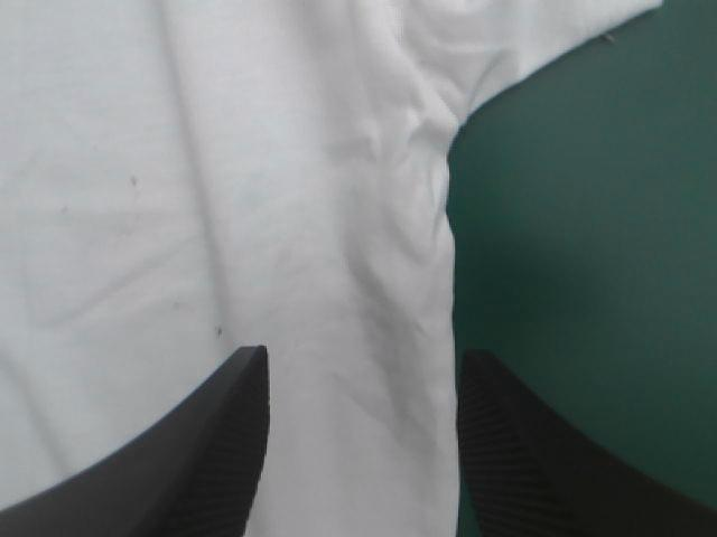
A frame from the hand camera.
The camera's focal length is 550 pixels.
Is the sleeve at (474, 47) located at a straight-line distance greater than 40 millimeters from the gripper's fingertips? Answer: Yes
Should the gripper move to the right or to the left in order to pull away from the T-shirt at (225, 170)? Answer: right
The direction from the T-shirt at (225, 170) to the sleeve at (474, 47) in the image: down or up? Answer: up
